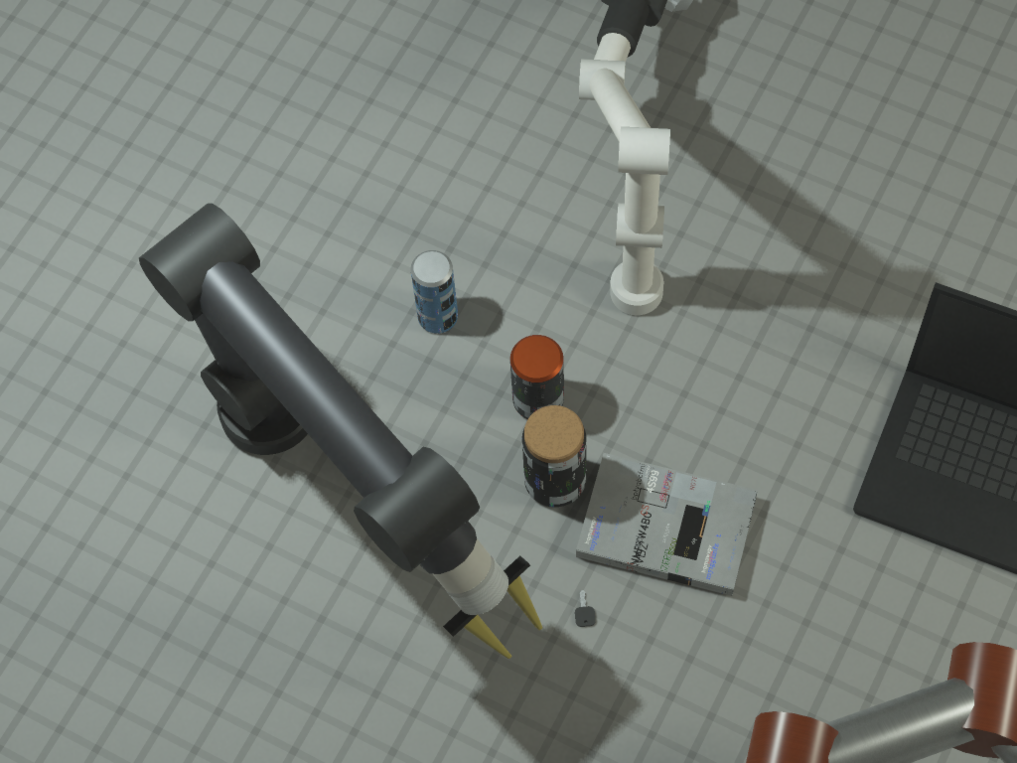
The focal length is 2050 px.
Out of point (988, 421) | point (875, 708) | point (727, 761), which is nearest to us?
point (875, 708)

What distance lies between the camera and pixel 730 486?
2.546 metres

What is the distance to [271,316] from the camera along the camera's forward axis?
7.562ft

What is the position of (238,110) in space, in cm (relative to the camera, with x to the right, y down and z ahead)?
(-37.4, -37.5, 284.0)

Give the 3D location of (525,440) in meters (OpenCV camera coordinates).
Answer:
(0.021, 0.071, 2.447)

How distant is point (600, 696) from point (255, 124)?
3.087 ft

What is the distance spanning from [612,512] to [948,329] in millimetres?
470

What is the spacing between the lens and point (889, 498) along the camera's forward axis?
2544 mm

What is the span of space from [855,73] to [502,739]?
3.479ft

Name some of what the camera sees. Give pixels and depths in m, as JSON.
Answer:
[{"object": "can", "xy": [434, 291], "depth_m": 2.571}]

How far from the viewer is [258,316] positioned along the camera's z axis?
2301mm

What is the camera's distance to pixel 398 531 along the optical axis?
220.4 centimetres

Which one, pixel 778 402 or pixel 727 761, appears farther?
pixel 778 402

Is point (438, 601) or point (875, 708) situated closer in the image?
point (875, 708)

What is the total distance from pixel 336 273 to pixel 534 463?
0.442 metres

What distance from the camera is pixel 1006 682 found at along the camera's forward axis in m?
2.143

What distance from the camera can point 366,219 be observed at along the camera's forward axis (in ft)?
9.046

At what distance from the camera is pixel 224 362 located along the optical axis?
2463 mm
